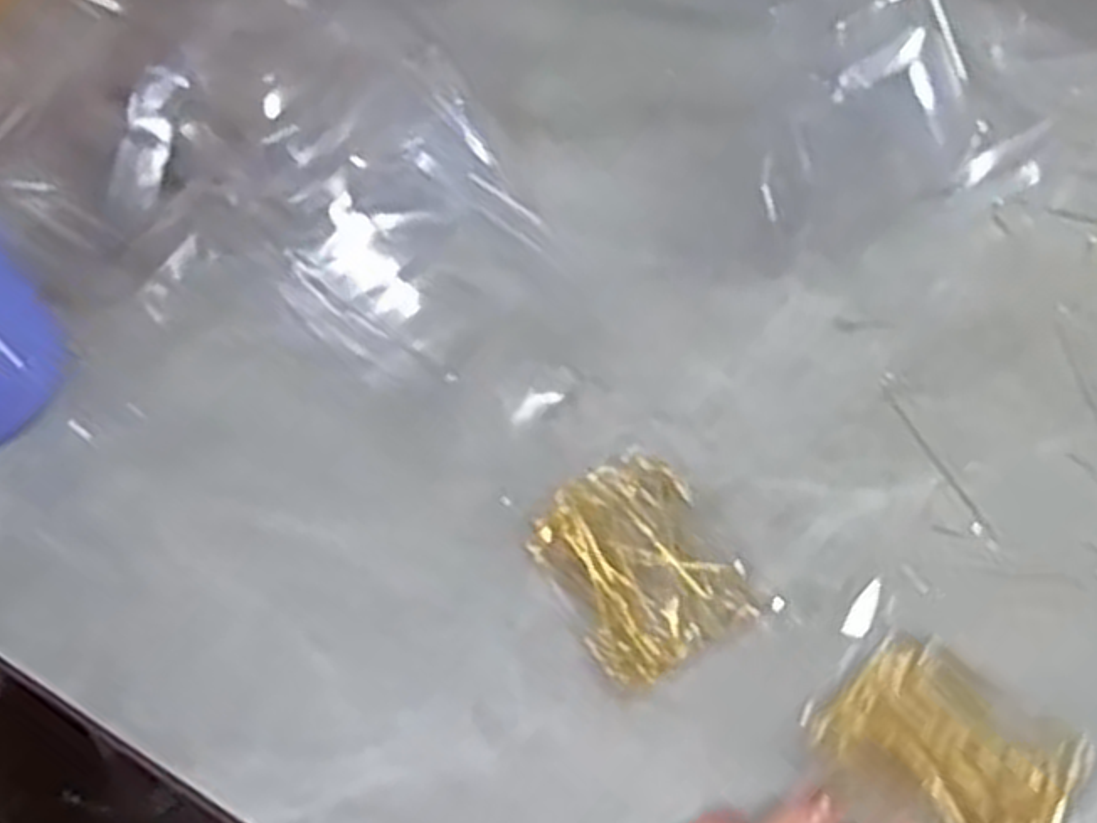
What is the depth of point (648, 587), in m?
0.402
